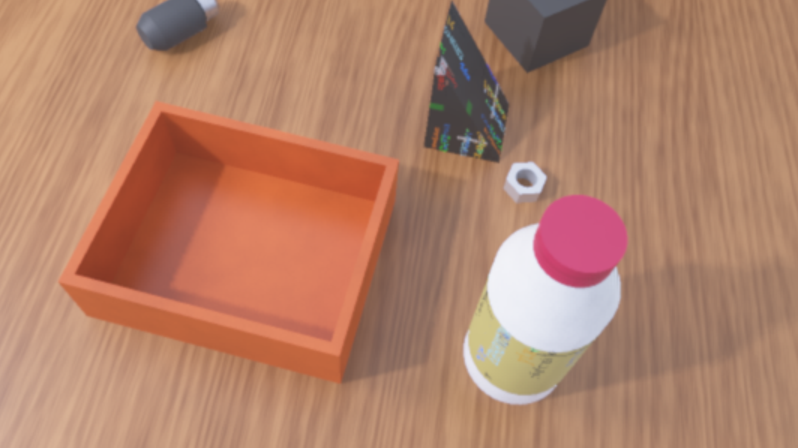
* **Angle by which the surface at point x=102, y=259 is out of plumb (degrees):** 0
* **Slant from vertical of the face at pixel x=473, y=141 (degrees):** 0
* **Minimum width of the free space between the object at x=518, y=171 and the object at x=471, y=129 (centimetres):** 0.9
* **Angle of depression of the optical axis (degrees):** 62
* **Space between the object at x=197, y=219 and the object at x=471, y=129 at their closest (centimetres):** 3.9
